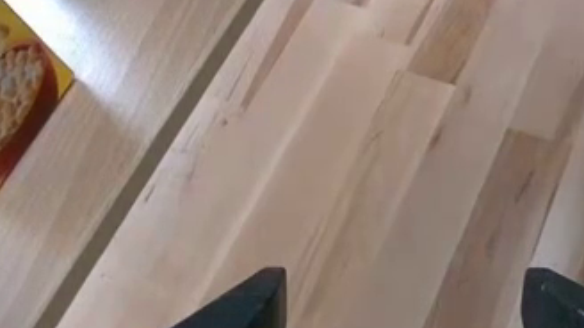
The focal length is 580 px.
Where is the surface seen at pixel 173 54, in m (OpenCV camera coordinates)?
(-0.052, -0.049, 0.271)

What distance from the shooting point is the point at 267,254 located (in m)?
0.37

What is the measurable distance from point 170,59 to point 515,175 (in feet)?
0.72

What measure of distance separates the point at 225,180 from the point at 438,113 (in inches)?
6.07

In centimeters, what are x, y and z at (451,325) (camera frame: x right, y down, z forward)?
(9.3, 9.4, 32.3)

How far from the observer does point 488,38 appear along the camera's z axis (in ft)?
1.34

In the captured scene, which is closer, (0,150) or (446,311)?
(0,150)

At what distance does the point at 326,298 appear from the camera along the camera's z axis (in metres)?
0.35

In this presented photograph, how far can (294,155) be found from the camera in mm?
403

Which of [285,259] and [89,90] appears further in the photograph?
[285,259]

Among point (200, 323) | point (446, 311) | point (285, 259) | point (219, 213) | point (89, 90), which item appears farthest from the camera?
point (219, 213)

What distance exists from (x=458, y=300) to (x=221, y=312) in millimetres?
273

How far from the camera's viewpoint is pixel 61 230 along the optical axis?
241 mm

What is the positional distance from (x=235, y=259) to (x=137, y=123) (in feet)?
0.48

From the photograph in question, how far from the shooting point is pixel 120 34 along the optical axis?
284 mm

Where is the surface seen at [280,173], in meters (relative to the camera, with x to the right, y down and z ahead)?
(-0.007, 0.007, 0.399)

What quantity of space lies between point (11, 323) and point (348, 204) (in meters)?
0.21

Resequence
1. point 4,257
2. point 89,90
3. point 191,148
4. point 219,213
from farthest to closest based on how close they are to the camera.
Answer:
point 191,148 > point 219,213 > point 89,90 > point 4,257

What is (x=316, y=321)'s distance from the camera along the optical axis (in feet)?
1.13

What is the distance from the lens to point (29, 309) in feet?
0.75

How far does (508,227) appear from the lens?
1.117ft

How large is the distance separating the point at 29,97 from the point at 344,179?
0.644ft

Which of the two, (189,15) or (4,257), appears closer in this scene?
(4,257)
